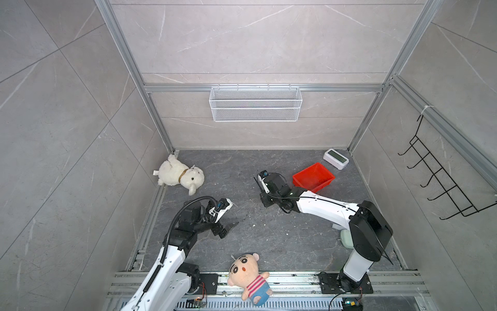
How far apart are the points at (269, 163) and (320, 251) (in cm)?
54.7
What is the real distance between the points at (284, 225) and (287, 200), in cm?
31.8
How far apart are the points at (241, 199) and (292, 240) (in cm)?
32.5
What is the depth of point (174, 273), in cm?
52.3
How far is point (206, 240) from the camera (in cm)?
86.3
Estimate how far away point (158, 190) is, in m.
1.098
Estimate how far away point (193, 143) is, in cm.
124.6
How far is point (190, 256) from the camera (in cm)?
82.2
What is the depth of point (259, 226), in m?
0.905
